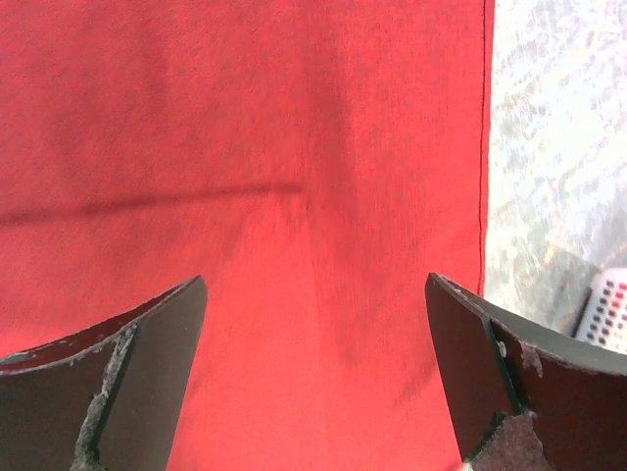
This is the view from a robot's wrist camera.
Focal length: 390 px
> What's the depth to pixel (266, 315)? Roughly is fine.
Its depth is about 238 millimeters.
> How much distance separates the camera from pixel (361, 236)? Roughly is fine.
Around 263 millimeters.
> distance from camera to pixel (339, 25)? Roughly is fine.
The depth is 221 millimeters.
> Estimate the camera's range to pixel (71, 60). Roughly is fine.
Depth: 163 millimeters.
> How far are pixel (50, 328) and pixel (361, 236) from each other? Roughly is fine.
They're about 182 millimeters apart.
